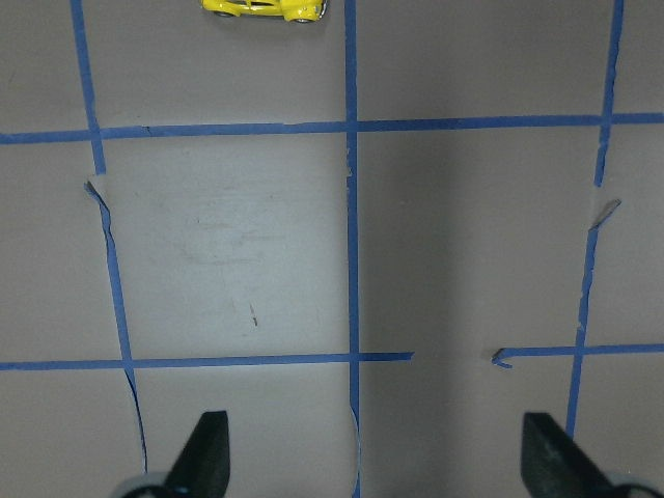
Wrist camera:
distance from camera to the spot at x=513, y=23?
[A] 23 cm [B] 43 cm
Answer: [B] 43 cm
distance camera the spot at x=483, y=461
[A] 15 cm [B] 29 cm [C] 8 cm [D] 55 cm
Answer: [D] 55 cm
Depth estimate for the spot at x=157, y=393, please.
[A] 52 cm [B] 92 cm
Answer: [A] 52 cm
